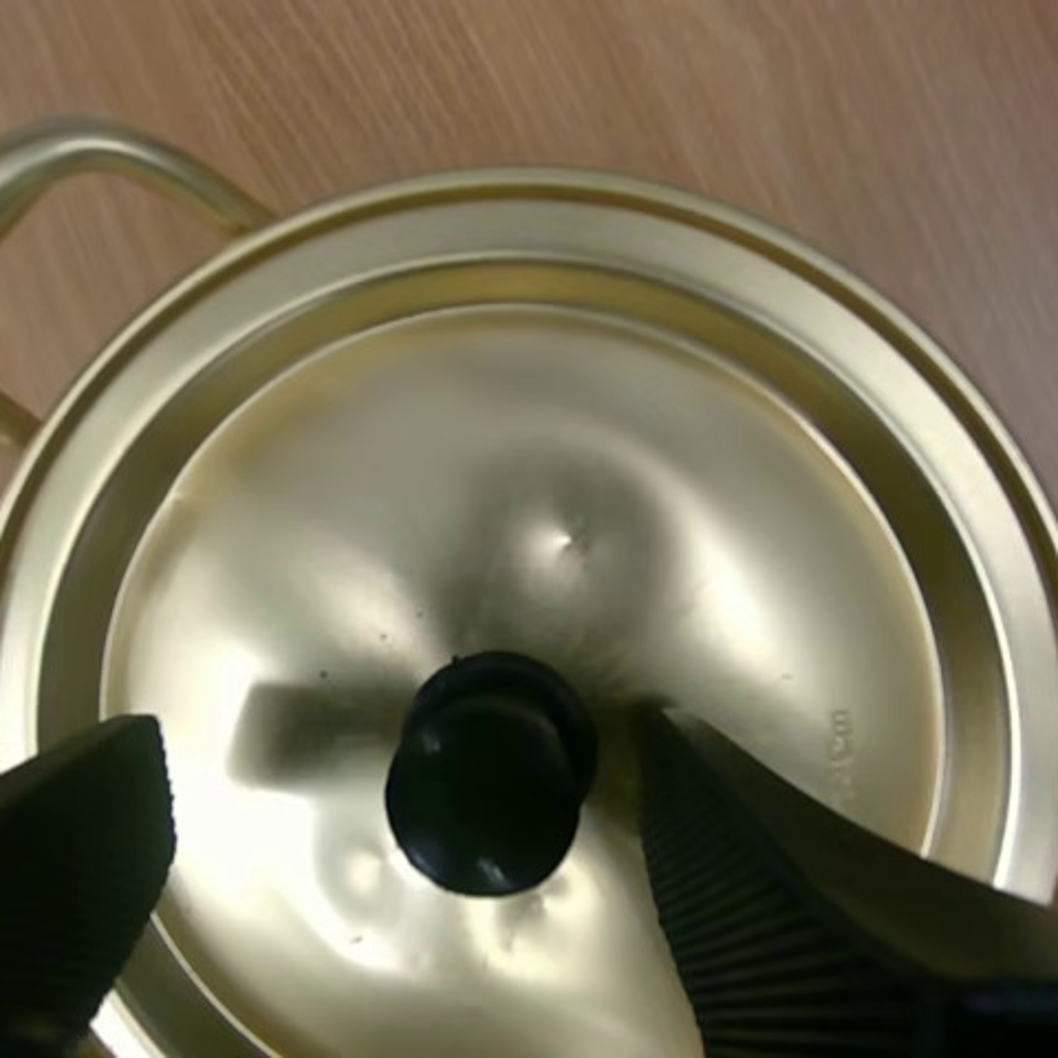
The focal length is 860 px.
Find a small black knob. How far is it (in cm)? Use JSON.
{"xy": [494, 759], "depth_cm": 11.4}
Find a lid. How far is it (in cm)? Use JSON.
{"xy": [574, 419], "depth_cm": 13.3}
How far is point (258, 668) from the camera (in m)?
0.141
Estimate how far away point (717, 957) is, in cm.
9.8
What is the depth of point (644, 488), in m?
0.132
